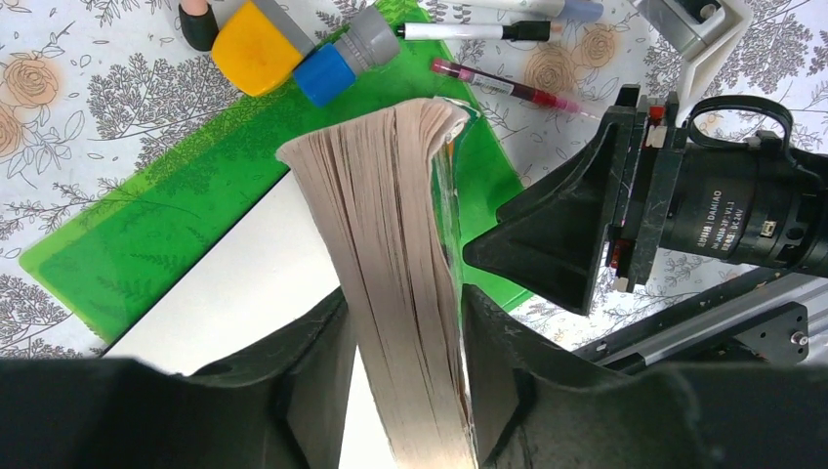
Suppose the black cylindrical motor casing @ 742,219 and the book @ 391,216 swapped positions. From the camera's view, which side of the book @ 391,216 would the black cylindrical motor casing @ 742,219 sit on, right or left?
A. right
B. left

B

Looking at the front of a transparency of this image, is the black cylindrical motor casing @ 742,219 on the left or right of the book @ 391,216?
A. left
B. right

B

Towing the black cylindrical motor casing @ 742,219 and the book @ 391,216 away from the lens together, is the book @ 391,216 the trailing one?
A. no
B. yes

B

